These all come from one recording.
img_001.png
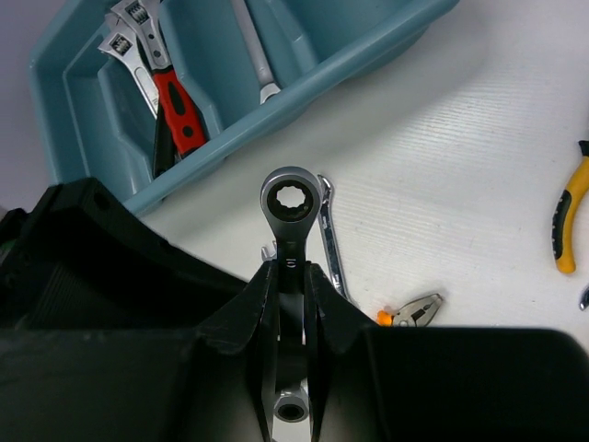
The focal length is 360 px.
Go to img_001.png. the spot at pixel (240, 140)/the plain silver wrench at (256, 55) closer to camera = spot at pixel (240, 140)
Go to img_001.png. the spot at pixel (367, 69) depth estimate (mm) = 331
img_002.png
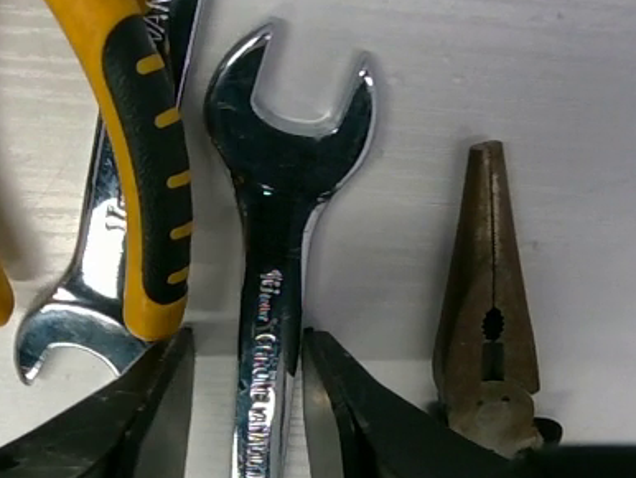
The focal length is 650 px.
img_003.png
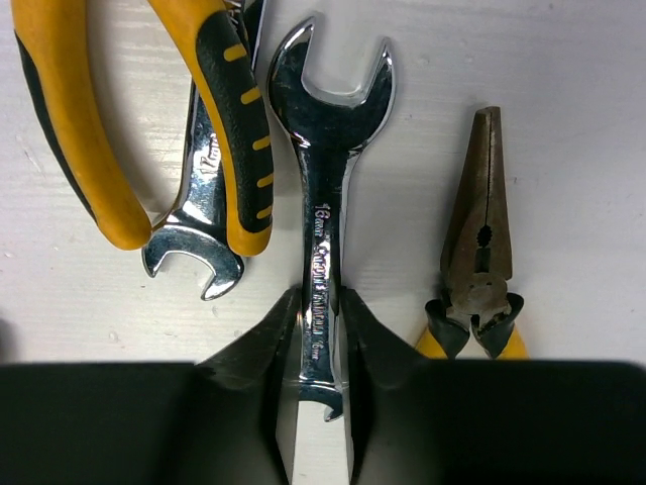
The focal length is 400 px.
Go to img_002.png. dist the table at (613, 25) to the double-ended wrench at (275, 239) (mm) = 72
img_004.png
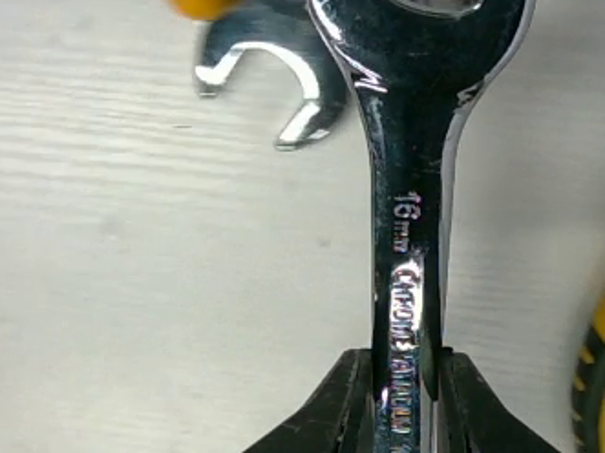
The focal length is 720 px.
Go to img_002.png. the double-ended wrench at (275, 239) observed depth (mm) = 131
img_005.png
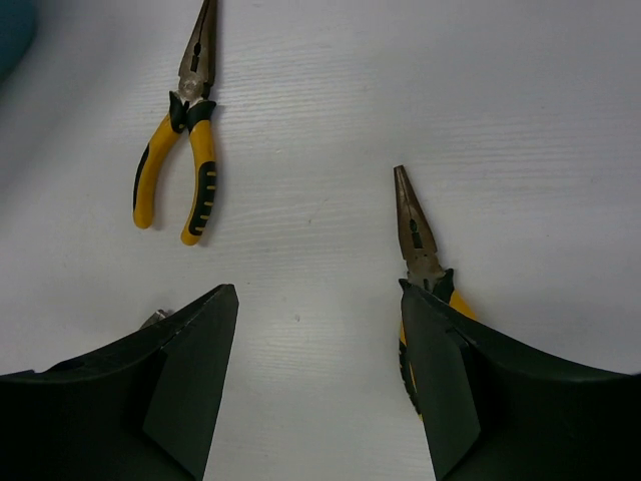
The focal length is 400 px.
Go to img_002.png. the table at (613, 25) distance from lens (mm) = 121
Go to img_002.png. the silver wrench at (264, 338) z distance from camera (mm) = 139
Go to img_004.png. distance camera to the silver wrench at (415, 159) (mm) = 114
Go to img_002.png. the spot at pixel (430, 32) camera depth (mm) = 119
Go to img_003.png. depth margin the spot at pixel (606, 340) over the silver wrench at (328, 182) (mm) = 45
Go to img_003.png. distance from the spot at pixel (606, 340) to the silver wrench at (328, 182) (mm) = 135
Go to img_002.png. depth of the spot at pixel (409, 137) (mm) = 127
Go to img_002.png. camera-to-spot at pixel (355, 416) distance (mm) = 91
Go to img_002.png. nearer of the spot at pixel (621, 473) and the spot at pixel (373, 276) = spot at pixel (621, 473)
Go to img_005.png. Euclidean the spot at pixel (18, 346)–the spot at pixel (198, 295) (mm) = 183
